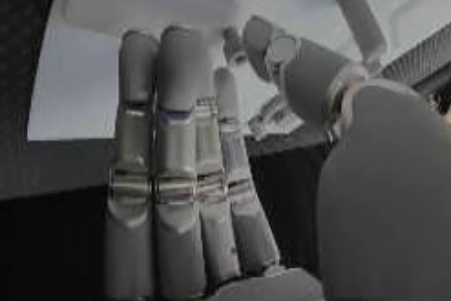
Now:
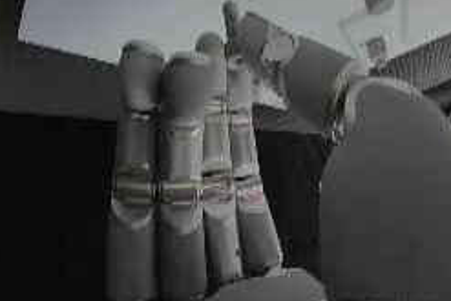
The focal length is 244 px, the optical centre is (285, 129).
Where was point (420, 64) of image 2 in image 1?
[414, 61]
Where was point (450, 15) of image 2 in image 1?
[438, 17]
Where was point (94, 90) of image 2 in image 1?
[106, 160]
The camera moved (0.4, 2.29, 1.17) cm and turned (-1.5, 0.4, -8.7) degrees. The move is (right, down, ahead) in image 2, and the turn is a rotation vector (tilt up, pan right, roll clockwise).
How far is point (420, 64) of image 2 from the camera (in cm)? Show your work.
Match in image 1: (414, 61)
Lens distortion: too large to triangulate
Estimated depth ≈ 44.4 cm
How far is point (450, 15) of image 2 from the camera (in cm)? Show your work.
Match in image 1: (438, 17)
Lens distortion: too large to triangulate
Estimated depth ≈ 25.9 cm
